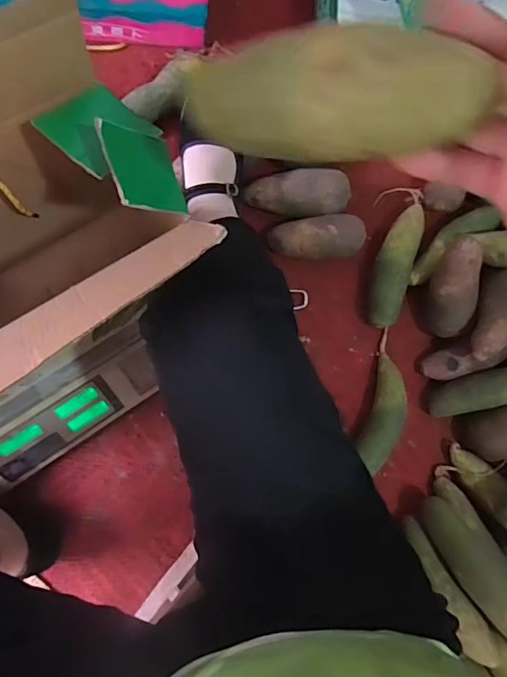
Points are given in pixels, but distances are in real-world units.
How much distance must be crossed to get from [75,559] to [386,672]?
0.53 m

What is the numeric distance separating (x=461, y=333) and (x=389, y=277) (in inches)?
5.82

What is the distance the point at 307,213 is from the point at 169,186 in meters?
0.40

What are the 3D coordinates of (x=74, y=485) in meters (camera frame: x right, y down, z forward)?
(-0.255, 0.209, 0.668)

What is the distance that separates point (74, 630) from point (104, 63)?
2.658 ft

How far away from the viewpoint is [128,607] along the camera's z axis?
65.7 cm

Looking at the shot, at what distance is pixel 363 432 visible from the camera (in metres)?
0.71

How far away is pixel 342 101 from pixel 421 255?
0.60 meters

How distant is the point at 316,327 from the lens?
2.525ft

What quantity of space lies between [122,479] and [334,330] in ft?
1.33

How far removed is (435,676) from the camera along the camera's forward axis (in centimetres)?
25.2

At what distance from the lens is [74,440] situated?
26.11 inches

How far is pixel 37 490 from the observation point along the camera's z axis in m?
0.65

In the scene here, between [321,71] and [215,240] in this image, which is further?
[215,240]

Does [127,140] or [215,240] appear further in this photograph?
[127,140]

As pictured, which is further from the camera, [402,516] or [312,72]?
[402,516]

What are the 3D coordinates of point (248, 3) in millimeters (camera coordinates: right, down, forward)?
(-8, -589, 824)

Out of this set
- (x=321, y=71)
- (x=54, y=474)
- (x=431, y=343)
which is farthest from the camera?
(x=431, y=343)

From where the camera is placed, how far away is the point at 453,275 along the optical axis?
0.70 metres

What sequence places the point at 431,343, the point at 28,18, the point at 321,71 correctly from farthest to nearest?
the point at 431,343, the point at 28,18, the point at 321,71

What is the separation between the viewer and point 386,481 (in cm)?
74.8

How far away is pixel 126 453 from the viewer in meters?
0.69

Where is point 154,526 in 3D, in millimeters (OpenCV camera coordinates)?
(-145, 274, 686)
